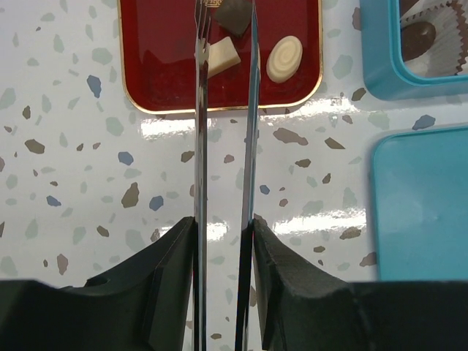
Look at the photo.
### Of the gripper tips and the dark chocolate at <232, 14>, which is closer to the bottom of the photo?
The gripper tips

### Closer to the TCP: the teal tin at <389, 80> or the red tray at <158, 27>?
The teal tin

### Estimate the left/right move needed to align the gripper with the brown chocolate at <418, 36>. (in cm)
Right 15.0 cm

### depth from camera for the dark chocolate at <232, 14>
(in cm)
22.9 cm

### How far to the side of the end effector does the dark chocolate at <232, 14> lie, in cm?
Right 0.5 cm

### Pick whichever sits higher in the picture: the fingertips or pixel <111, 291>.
The fingertips

